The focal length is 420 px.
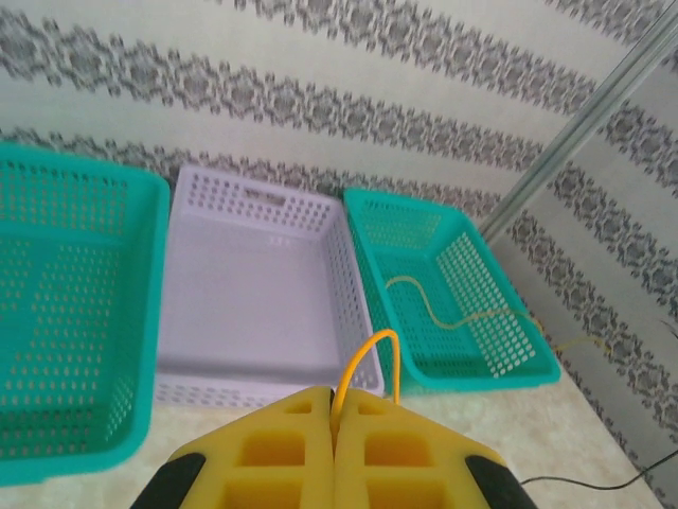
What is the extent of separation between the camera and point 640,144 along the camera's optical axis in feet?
2.350

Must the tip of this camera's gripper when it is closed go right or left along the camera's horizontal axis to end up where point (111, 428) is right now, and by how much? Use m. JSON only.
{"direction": "left", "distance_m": 0.202}

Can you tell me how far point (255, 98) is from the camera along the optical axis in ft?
1.822

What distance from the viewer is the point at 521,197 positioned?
89.9 cm

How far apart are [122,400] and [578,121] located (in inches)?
34.40

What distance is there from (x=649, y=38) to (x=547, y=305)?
19.83 inches

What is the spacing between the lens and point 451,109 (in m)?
0.682

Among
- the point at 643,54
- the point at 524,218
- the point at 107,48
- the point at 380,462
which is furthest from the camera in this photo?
the point at 524,218

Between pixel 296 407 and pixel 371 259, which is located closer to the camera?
pixel 296 407

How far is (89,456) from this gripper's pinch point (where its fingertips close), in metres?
0.288

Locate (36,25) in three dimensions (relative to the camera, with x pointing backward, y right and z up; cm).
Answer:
(-41.7, -29.9, 23.4)

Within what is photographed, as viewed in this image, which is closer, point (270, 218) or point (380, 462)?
point (380, 462)

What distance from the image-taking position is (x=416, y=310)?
69.6 centimetres

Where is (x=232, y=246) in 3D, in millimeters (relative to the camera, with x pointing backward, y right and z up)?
(-630, -150, 17)

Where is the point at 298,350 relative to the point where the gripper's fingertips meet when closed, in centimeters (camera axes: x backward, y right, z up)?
(-45.8, -4.5, -8.8)

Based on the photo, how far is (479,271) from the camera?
713 mm

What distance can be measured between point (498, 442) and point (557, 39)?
615mm

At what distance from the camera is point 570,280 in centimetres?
82.3

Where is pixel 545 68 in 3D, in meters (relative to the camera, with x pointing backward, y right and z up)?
(-0.678, 0.350, 0.311)

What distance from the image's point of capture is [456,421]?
1.896ft

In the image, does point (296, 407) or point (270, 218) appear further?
point (270, 218)

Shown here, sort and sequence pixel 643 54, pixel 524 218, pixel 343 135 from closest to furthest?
pixel 343 135 → pixel 643 54 → pixel 524 218

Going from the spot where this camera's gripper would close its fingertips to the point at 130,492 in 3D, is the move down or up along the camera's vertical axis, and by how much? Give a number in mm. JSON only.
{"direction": "down", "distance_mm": 181}

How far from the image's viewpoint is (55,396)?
1.326ft

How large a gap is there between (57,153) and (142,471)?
361 mm

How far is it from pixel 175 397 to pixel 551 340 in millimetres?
750
